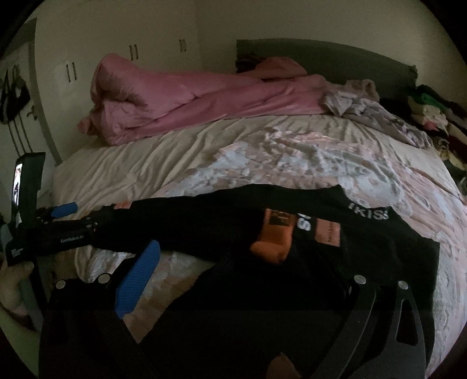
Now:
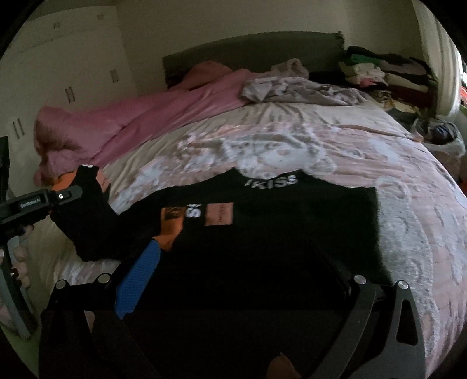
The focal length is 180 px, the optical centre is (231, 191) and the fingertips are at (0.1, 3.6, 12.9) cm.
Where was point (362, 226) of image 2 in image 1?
[428, 275]
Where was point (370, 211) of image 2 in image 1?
[434, 263]
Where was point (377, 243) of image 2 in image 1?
[433, 292]
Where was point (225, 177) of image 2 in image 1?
[329, 192]
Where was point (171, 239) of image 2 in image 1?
[284, 252]
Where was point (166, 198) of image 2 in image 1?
[267, 197]
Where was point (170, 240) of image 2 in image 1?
[283, 252]
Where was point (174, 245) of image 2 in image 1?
[286, 259]
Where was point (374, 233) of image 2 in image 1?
[433, 283]
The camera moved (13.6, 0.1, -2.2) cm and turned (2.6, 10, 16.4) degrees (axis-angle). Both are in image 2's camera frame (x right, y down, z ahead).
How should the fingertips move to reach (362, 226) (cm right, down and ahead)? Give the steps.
Same point in image 1: (428, 275)
Lens distortion: too large to triangulate
Depth by eye ~ 19.6 cm
Right of the camera ~ 18.1 cm
Down from the camera ~ 4.9 cm
From the fingertips = (right, down, depth) - fingertips = (18.1, 4.9, 19.6) - (0.1, 3.6, 12.9) = (18.0, 1.3, 6.7) cm
Would closing now pinch that exact spot? no
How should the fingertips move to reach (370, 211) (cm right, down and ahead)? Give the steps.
Same point in image 1: (434, 263)
Lens distortion: too large to triangulate
Depth by eye ~ 20.5 cm
Right of the camera ~ 20.4 cm
Down from the camera ~ 3.0 cm
From the fingertips = (right, down, depth) - fingertips = (20.4, 3.0, 20.5) - (0.1, 3.6, 12.9) = (20.3, -0.6, 7.6) cm
Would closing now pinch that exact spot? no
